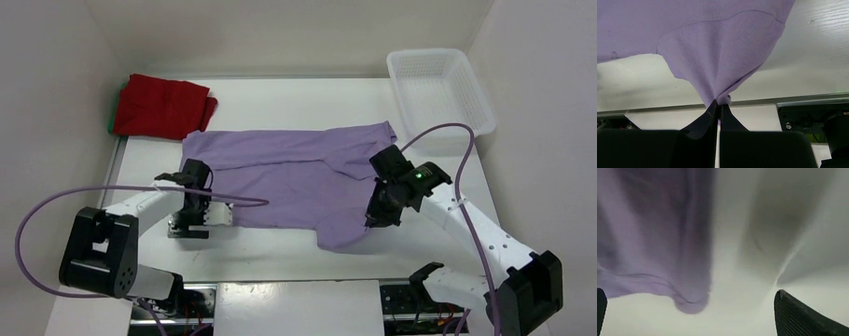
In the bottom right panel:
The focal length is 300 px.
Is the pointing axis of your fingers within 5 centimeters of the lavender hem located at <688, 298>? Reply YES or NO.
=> YES
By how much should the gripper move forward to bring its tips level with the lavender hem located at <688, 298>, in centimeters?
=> Approx. 1.7 centimeters.
